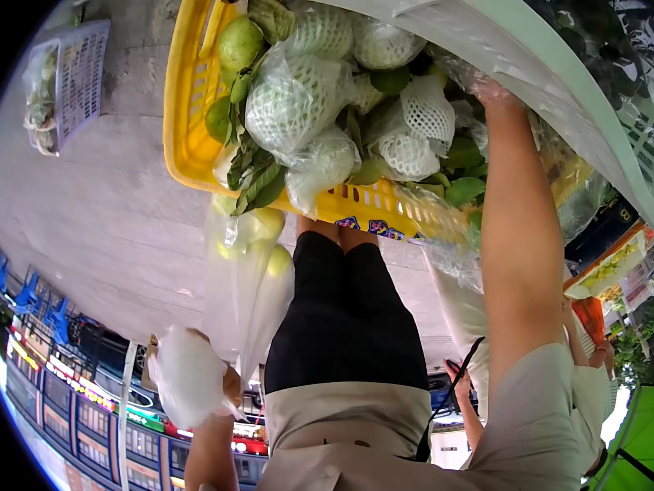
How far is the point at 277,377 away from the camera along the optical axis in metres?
0.445

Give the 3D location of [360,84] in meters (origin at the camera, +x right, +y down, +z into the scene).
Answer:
(0.041, -0.225, 0.301)

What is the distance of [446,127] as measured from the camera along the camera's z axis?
0.299 meters

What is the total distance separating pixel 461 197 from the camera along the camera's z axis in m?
0.400

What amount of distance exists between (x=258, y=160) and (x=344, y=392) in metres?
0.387

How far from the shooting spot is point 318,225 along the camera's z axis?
624 mm

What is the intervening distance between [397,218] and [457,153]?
0.164 m

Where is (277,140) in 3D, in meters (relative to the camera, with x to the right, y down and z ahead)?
(-0.051, -0.102, 0.230)

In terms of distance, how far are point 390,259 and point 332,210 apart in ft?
3.522

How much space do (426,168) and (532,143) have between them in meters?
0.161

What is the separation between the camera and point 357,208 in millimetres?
369

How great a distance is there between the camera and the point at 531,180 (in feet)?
0.699

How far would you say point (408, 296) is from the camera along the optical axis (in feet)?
5.253

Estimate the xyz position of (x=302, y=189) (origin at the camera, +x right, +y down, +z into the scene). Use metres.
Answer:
(-0.031, -0.068, 0.306)

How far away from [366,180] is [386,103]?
126 mm

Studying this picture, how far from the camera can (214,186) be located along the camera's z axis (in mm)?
308

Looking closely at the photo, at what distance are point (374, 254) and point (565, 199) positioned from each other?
0.483m

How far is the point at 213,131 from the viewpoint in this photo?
311 mm
